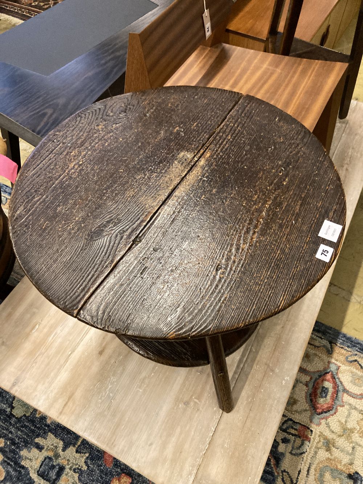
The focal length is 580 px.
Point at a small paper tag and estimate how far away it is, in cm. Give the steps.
Location: (207, 23)
Edge pixels: (207, 8), (208, 37)
Apparent size = √((208 − 207)² + (37 − 8)²) = 29 px
True size ≈ 7.2 cm
Depth = focal length × true size ÷ apparent size = 580 × 7.2 ÷ 29 = 144.0 cm
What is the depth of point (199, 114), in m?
1.17
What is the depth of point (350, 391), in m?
1.35
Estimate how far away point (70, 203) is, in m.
1.04
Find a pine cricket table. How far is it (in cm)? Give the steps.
Location: (178, 222)
Edge pixels: (11, 222), (343, 219)
Apparent size = √((343 − 11)² + (222 − 219)²) = 332 px
True size ≈ 58.6 cm
Depth = focal length × true size ÷ apparent size = 580 × 58.6 ÷ 332 = 102.4 cm
